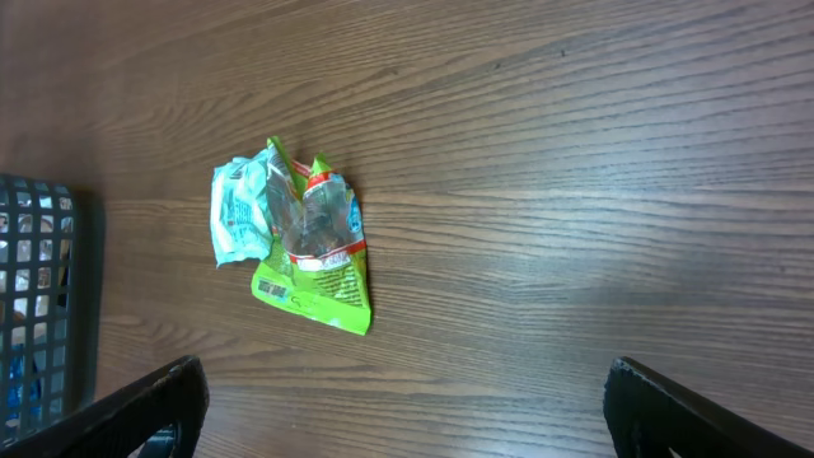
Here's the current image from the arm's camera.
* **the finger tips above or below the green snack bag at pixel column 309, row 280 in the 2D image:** below
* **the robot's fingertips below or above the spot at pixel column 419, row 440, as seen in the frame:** above
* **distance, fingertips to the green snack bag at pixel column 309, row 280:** 30.0 cm
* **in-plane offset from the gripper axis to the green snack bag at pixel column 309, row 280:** 8.8 cm left, 13.3 cm down
